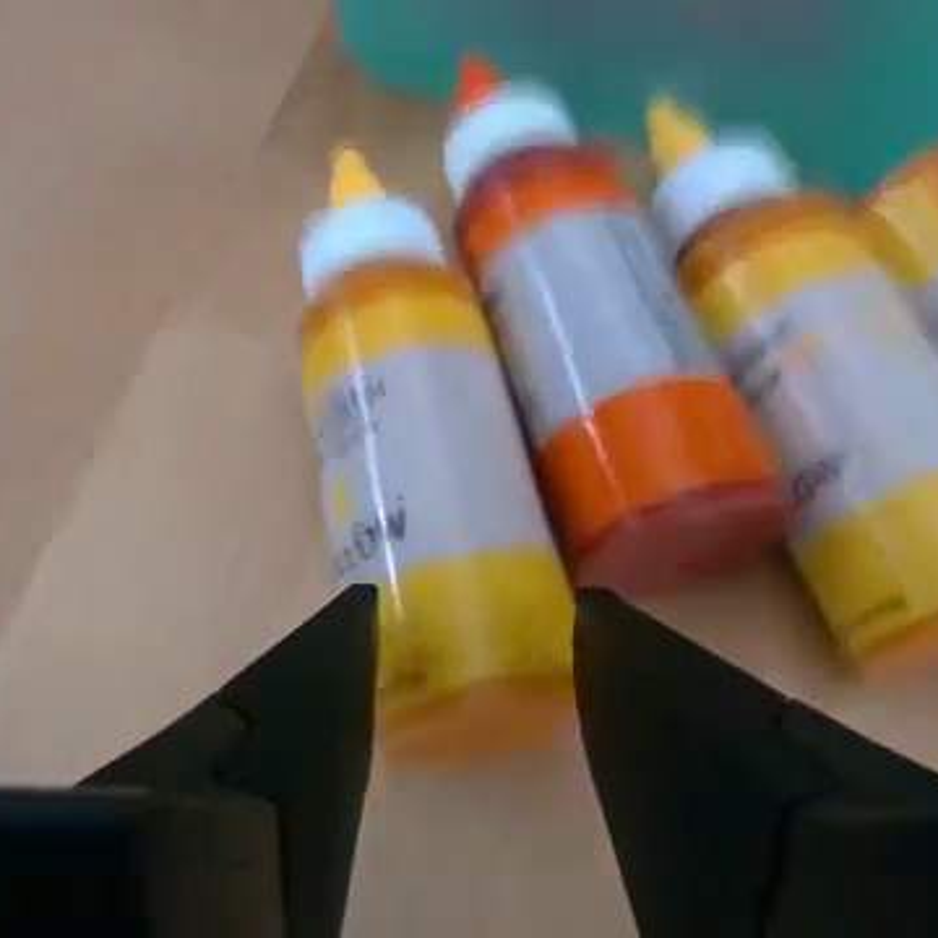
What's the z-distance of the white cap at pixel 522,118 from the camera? 17.1 cm
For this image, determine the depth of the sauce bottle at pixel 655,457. 12.7 cm
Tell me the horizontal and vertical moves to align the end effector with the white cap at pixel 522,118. right: 1.6 cm; up: 6.6 cm
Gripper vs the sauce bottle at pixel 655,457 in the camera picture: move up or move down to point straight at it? up
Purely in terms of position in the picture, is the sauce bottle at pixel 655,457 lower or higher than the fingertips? higher
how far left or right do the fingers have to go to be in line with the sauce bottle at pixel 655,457 right: 2.9 cm
